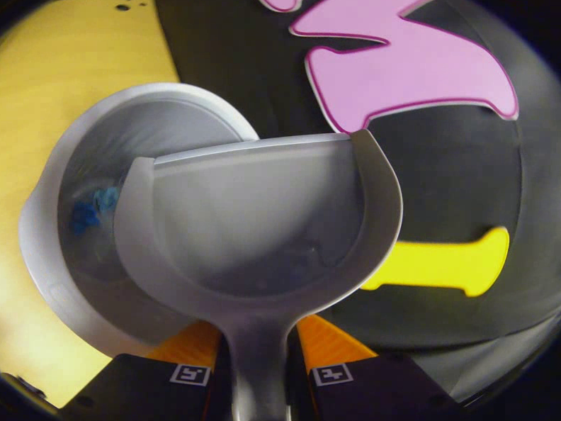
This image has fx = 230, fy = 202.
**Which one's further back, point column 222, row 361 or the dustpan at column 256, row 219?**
the dustpan at column 256, row 219

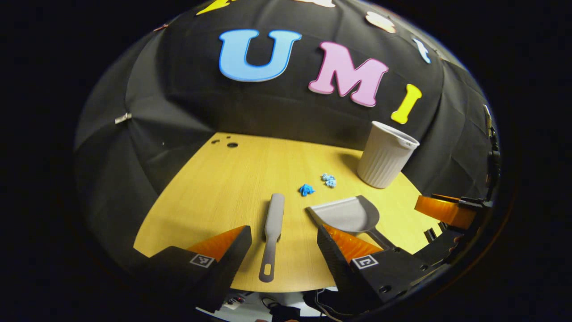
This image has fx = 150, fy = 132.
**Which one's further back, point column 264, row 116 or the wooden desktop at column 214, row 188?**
point column 264, row 116

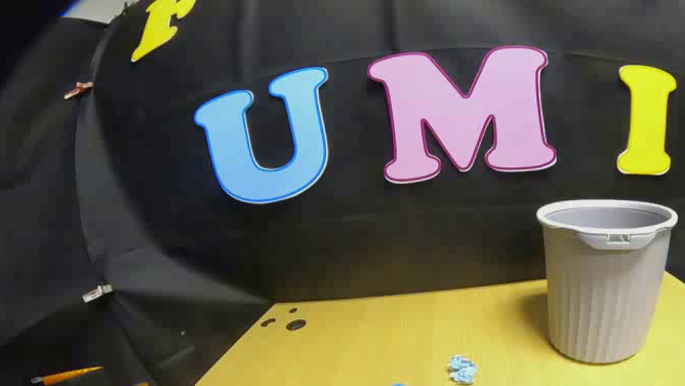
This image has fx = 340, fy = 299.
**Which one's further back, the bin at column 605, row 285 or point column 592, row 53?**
point column 592, row 53

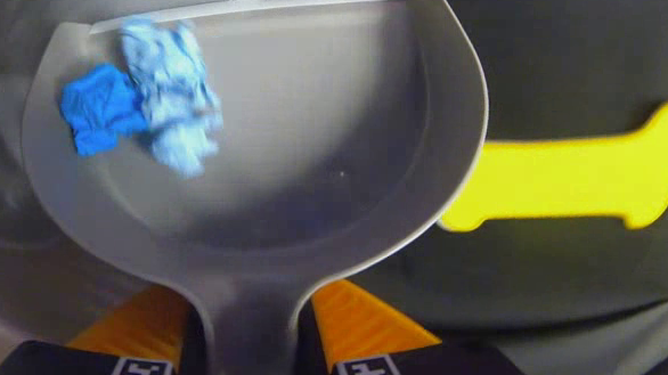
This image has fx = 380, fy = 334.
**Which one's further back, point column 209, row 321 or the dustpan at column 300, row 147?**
the dustpan at column 300, row 147

